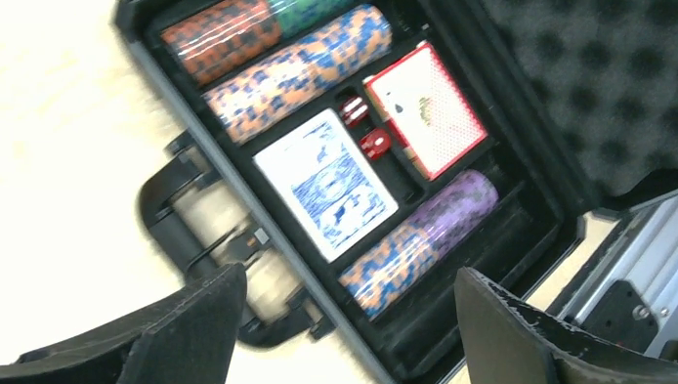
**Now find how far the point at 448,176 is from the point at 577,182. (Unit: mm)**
105

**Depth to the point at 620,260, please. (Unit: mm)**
408

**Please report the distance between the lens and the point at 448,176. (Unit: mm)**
333

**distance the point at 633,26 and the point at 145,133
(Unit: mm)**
356

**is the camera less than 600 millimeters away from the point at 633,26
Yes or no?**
yes

